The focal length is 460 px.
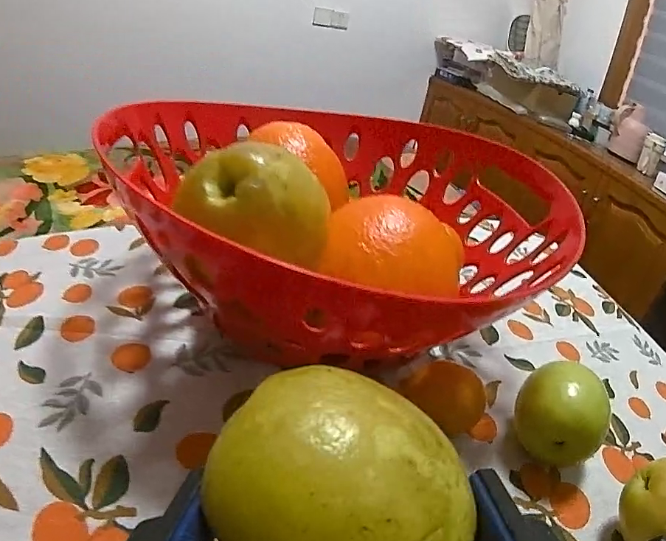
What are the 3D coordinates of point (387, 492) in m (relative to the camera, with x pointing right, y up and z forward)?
(0.010, -0.040, 0.075)

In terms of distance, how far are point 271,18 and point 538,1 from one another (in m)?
1.246

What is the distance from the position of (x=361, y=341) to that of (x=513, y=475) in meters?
0.107

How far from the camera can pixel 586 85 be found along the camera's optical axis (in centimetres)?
177.3

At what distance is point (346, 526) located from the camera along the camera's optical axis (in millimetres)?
72

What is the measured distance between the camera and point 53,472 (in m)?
0.145

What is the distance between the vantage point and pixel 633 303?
4.061 ft

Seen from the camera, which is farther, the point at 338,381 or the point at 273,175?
the point at 273,175

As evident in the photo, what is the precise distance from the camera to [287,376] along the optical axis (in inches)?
3.90

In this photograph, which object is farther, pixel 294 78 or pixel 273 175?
pixel 294 78

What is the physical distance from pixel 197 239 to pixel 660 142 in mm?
1827

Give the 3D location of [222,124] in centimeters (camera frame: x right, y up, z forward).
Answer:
(-7.4, 10.2, 29.2)

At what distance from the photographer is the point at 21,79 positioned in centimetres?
150.6

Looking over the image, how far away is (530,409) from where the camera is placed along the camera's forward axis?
190 millimetres

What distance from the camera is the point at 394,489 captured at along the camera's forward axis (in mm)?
76

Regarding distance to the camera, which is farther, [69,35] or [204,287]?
[69,35]

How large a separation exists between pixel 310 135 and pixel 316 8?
1976mm

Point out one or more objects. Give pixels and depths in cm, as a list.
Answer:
- large yellow-green pear-like fruit (340, 491): 7.4 cm
- red basket (351, 304): 13.7 cm
- green fruit (251, 211): 14.5 cm
